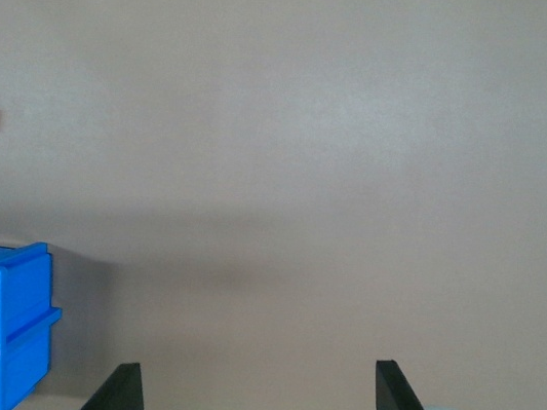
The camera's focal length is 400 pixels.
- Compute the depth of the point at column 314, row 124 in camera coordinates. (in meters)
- Roughly 0.634 meters.
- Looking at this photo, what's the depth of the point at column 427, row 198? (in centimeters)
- Roughly 63.7 centimeters.
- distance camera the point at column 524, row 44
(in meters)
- Roughly 0.597 meters.
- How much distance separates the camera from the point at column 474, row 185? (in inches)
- Roughly 24.8 inches.
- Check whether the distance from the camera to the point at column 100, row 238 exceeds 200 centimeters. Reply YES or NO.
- NO.
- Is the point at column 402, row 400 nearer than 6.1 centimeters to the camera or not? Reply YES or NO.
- NO.
